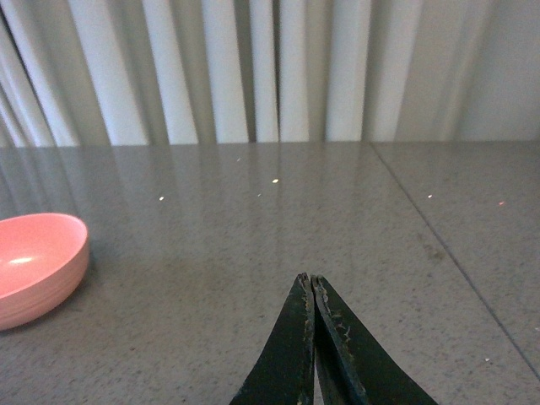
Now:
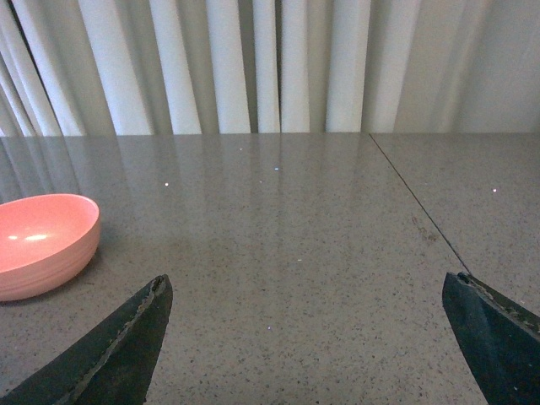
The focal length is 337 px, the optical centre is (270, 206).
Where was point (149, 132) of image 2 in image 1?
[145, 142]
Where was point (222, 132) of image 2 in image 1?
[219, 141]
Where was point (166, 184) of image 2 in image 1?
[161, 198]
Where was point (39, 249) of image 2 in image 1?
[25, 271]
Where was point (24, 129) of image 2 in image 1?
[16, 140]
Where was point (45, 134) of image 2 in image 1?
[38, 145]
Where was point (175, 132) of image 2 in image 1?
[172, 142]
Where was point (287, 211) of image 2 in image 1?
[286, 227]
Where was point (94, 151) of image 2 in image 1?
[87, 162]
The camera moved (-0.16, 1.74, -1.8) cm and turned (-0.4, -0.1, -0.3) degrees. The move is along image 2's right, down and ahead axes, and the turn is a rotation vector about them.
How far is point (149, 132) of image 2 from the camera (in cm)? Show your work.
In image 1: (145, 142)
Lens distortion: small
Corrected for the turn = (145, 142) rotated by (0.4, 0.1, 0.3) degrees = (146, 139)
Disparity in y = 139 − 132 = 7 px, too small to triangulate
Depth by eye ≈ 73.8 cm
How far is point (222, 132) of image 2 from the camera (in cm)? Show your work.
In image 1: (219, 141)
Lens distortion: small
Corrected for the turn = (219, 141) rotated by (0.4, 0.1, 0.3) degrees = (220, 138)
Disparity in y = 138 − 132 = 6 px, too small to triangulate
Depth by eye ≈ 73.5 cm
